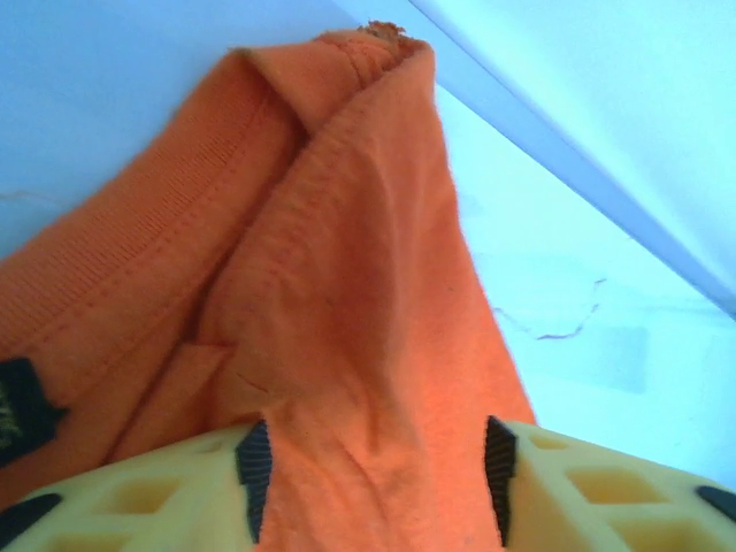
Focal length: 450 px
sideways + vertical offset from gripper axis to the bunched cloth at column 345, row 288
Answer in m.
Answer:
You'd move 0.006m to the left and 0.028m up.
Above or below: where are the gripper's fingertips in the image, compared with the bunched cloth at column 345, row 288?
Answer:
The gripper's fingertips appear below the bunched cloth at column 345, row 288 in the image.
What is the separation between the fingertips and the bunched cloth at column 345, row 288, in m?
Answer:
Around 0.033m, I'd say.
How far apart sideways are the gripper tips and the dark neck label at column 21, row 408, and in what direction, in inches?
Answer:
2.1in to the left.
